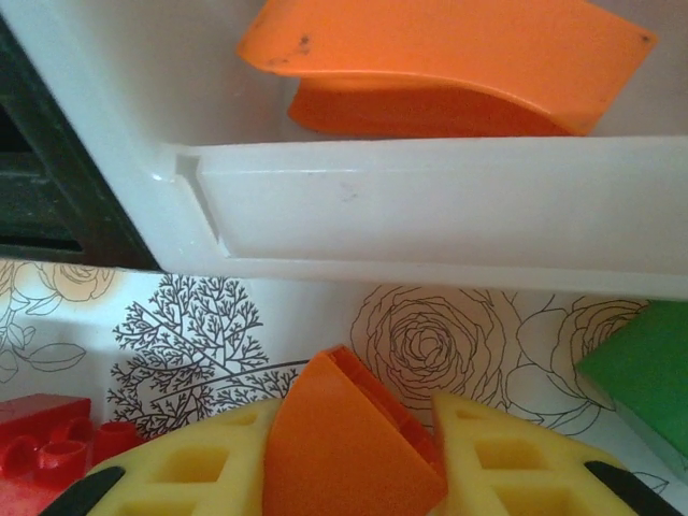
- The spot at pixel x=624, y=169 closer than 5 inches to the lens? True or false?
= True
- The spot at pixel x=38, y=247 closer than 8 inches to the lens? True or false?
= True
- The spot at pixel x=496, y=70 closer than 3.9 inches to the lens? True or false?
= True
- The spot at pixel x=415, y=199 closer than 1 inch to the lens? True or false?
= False
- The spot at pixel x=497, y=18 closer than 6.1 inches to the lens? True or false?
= True
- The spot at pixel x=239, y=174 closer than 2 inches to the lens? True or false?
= False
